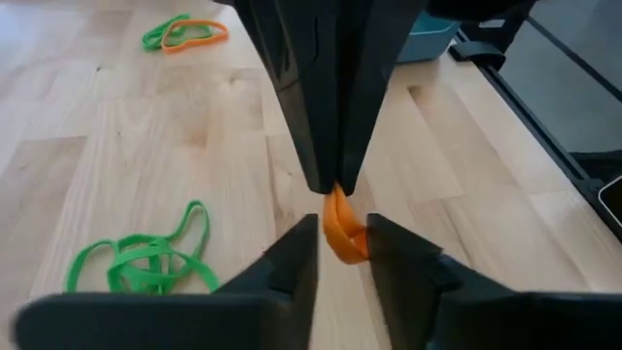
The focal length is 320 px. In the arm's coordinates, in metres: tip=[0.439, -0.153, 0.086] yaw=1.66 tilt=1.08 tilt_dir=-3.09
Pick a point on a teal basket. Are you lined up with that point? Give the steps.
Teal basket: pixel (432, 32)
Where the gripper would land if lowered vertically: (342, 232)
Offset right in the picture ≈ 0.107 m
Offset up in the picture ≈ 0.244 m
Picture right, in the arm's axes = (cos(yaw), sin(yaw)) = (cos(1.66), sin(1.66)) = (-0.089, 0.996)
Picture up, in the arm's axes = (-sin(yaw), cos(yaw)) = (-0.996, -0.089)
Move = offset right · picture right + offset up · picture up = 0.107 · (-0.089, 0.996) + 0.244 · (-0.996, -0.089) = (-0.253, 0.085) m
New position = tip + move = (0.439, -0.153) + (-0.253, 0.085) = (0.186, -0.068) m
Length of the move = √((-0.253)² + 0.085²) = 0.267 m
Lined up (within 0.02 m)? 0.267 ≥ 0.02, so no
